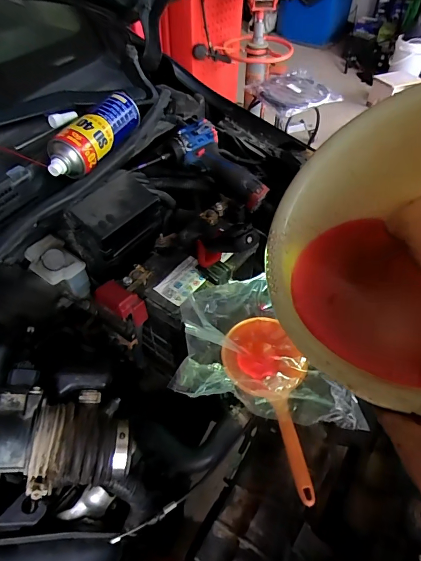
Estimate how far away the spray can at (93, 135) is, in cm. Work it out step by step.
Edge pixels: (50, 174), (131, 98)
Real size ≈ 17.0 cm
Size in the image = sqrt((131 - 50)^2 + (174 - 98)^2) = 111 px
Focal length ≈ 370 px
Distance = focal length * real size / size in the image = 370 * 17.0 / 111 = 56.7 cm
